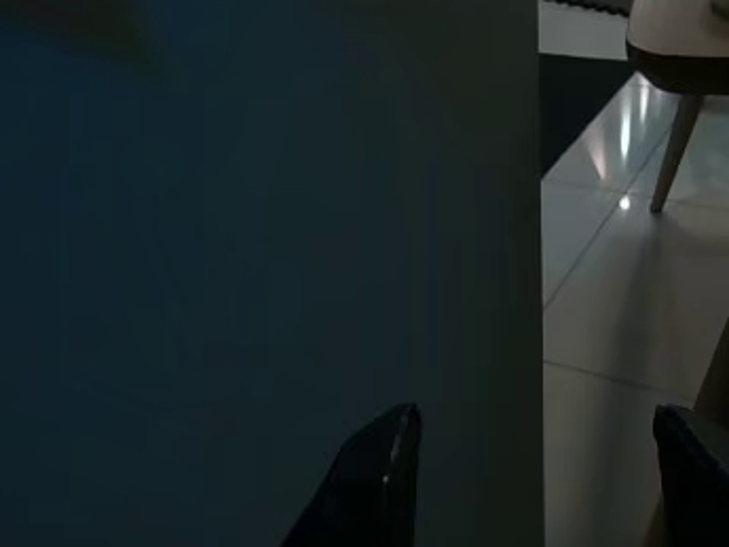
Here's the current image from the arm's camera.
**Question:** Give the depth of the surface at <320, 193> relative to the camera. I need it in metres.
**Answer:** 0.293

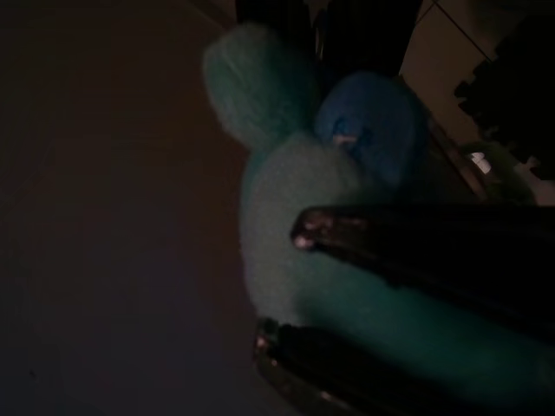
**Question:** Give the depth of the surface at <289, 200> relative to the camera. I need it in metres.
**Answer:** 0.079

